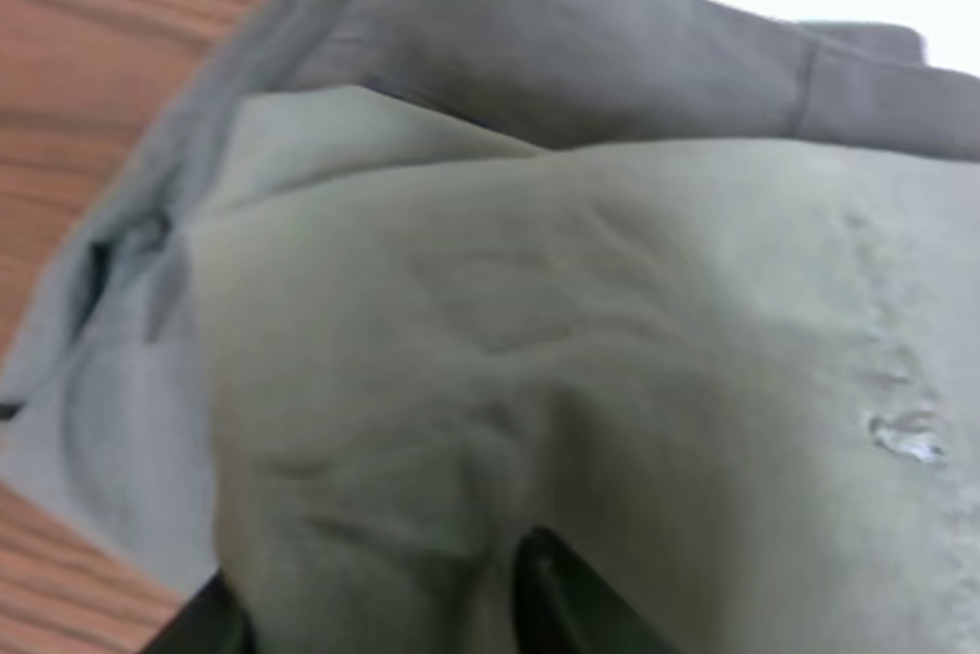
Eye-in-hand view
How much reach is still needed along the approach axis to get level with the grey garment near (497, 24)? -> The approach depth from the fingertips to the grey garment near (497, 24) is about 20.4 cm.
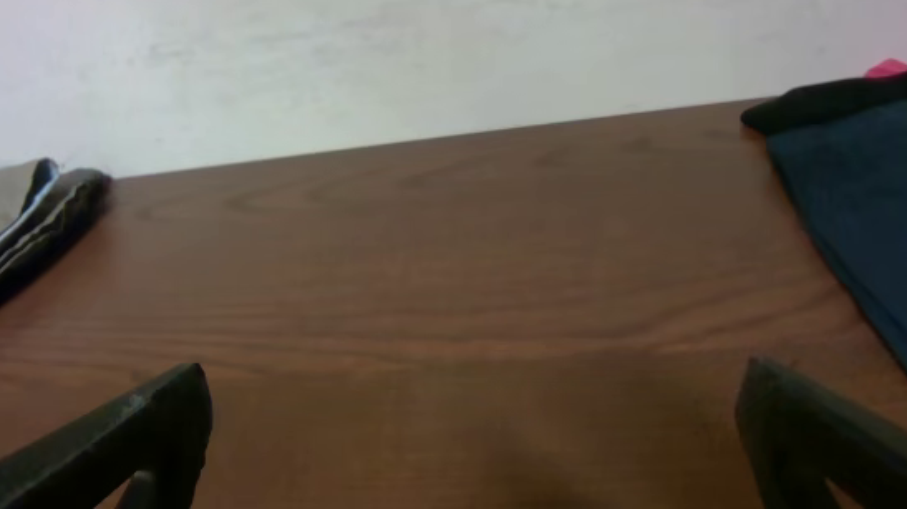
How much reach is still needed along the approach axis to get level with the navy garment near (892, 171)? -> The approach depth from the fingertips to the navy garment near (892, 171) is about 28.4 cm.
